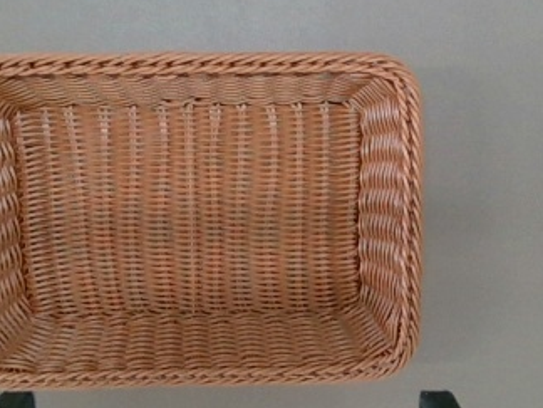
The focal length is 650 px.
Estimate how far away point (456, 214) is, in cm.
54.1
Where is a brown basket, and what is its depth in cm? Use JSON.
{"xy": [183, 62], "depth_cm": 43.9}
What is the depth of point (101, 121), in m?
0.50
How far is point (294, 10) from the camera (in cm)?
50.8
